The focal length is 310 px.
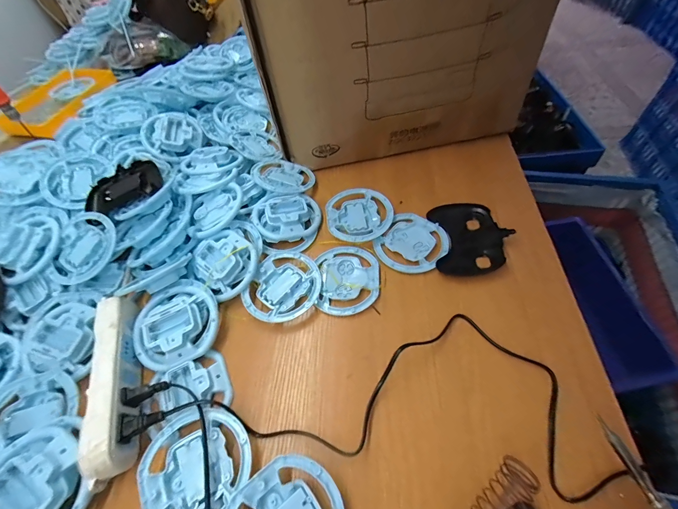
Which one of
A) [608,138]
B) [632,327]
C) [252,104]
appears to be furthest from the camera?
[608,138]

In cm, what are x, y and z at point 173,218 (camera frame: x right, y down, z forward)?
(-25.7, -5.5, 48.3)

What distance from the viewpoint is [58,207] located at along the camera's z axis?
0.490 m

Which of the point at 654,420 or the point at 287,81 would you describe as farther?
the point at 654,420

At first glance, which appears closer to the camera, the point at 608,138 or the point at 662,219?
the point at 662,219

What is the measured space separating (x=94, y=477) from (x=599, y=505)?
0.462m

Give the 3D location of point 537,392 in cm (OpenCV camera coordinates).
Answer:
(21.0, 14.5, 33.0)

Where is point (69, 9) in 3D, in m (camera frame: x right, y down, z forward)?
(-1.109, -1.008, 1.282)

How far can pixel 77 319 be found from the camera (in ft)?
1.291

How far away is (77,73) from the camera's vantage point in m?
0.796

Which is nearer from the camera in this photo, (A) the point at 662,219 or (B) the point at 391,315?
(B) the point at 391,315

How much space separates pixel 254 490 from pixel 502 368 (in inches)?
11.07

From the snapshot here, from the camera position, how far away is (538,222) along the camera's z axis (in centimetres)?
45.5

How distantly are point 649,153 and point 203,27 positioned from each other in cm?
198.5

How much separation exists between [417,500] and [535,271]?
1.008ft

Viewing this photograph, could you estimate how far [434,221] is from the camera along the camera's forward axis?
0.467 metres

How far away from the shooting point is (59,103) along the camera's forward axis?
2.511 ft

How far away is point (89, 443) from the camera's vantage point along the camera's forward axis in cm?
29.8

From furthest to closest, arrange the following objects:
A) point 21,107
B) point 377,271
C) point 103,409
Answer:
1. point 21,107
2. point 377,271
3. point 103,409

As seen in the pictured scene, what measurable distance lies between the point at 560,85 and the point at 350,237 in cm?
246.2

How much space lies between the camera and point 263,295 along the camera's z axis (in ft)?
1.380

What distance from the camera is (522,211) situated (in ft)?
1.546

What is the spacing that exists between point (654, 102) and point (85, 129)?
2.194m
